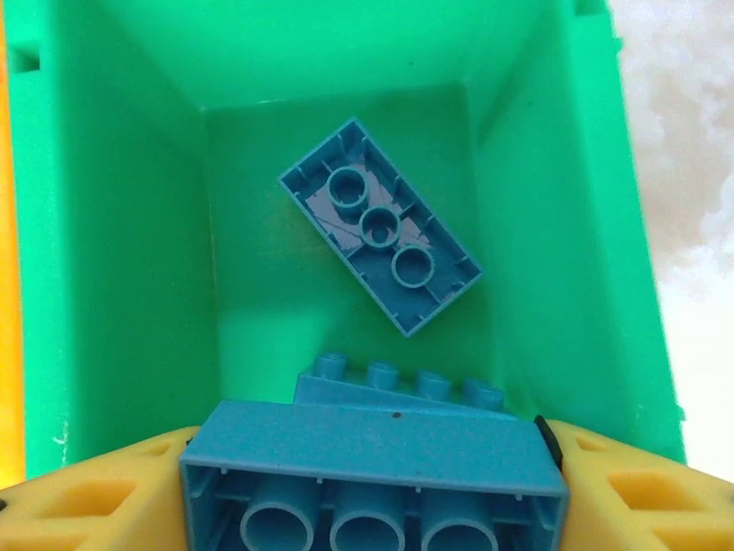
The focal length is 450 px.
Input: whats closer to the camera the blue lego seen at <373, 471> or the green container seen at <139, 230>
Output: The blue lego.
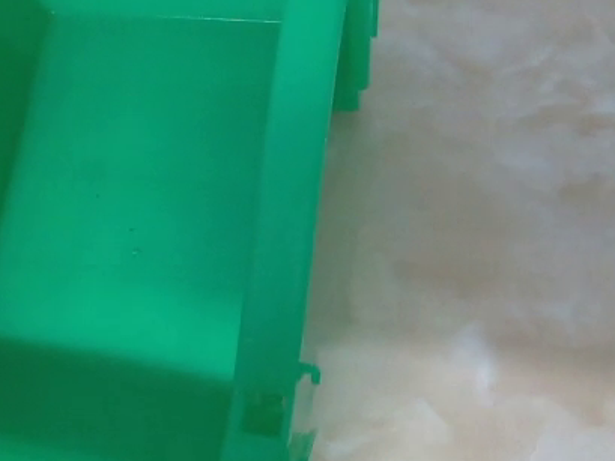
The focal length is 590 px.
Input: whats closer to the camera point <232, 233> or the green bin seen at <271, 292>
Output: The green bin seen at <271, 292>.
